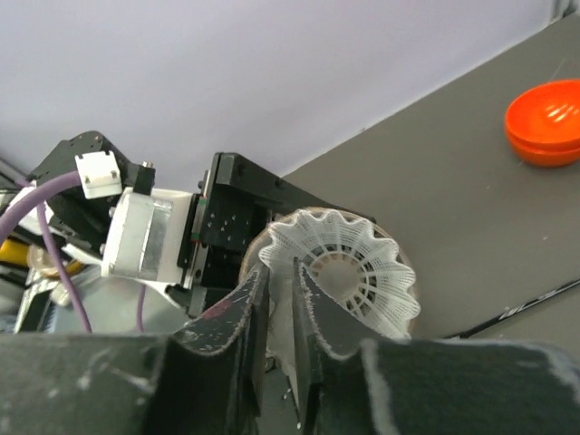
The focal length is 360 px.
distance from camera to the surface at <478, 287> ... 44.3 centimetres
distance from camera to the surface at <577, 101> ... 45.3 centimetres
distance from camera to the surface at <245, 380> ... 6.2 centimetres
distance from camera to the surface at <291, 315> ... 14.0 centimetres
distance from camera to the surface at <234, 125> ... 67.5 centimetres
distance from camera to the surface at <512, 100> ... 58.3 centimetres
